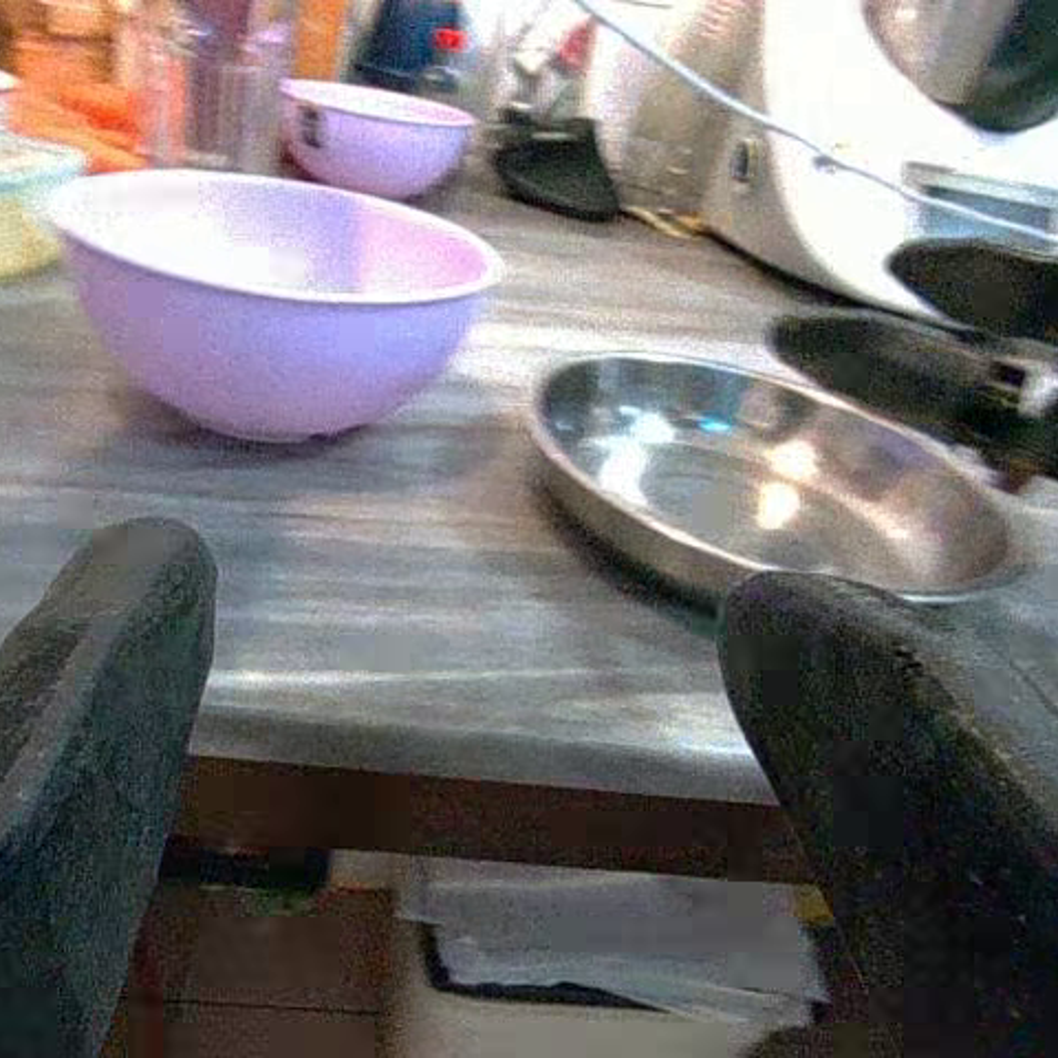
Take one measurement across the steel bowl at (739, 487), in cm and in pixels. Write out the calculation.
Physical span: about 14.3 cm
Edges: (536, 444), (1025, 549)
Apparent span = sqrt((1025 - 536)^2 + (549 - 444)^2) = 500 px
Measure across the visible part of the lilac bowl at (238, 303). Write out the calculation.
Physical span: about 11.8 cm
Edges: (72, 270), (456, 347)
Apparent span = sqrt((456 - 72)^2 + (347 - 270)^2) = 392 px
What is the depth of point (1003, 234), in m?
0.58
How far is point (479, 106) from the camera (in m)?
0.76
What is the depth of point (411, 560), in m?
0.25
